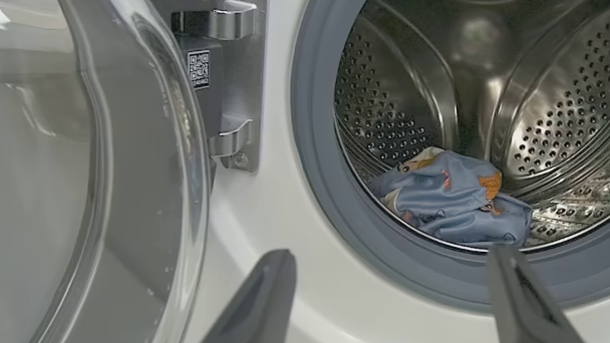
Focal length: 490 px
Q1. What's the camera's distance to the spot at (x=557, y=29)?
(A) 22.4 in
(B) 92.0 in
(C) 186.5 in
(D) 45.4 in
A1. A

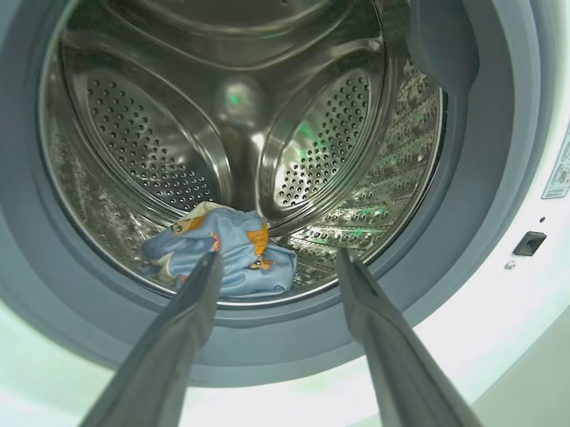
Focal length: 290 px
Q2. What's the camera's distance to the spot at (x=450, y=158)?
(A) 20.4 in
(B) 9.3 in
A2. B

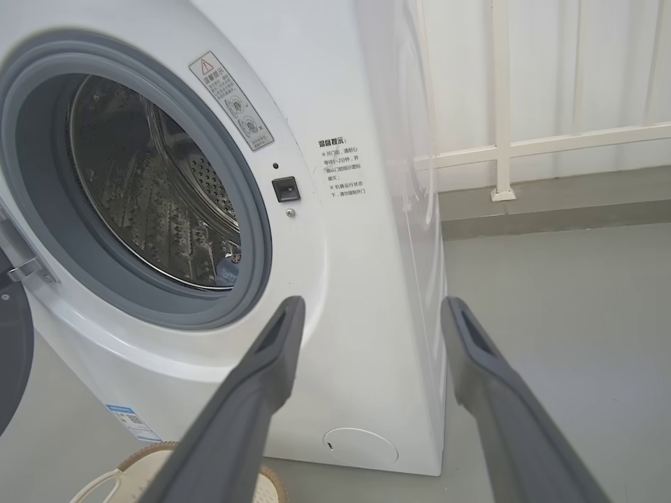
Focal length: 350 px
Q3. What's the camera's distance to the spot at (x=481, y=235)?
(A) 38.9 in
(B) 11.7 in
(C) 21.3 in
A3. A

